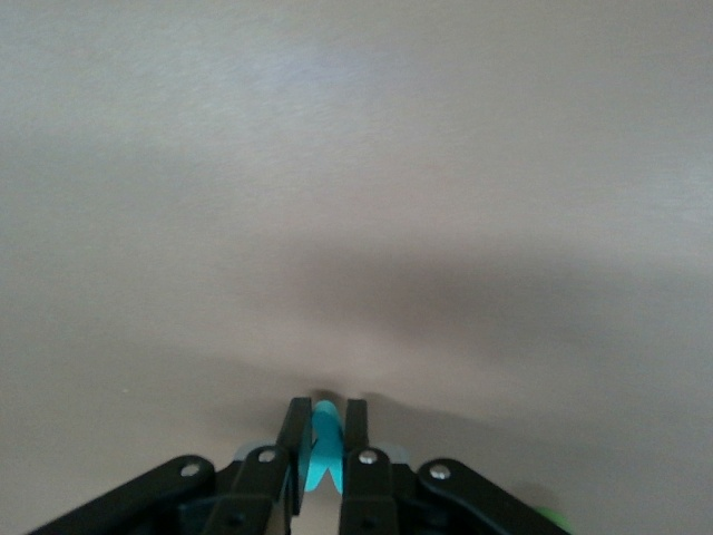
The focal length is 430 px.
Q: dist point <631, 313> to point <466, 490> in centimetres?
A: Approximately 9.8 centimeters.
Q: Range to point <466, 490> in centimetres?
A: Approximately 10.2 centimeters.
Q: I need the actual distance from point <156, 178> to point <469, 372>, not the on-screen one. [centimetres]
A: Approximately 14.0 centimeters.
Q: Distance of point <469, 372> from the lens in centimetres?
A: Approximately 16.4 centimeters.
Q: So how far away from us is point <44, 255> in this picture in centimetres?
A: Approximately 17.0 centimeters.
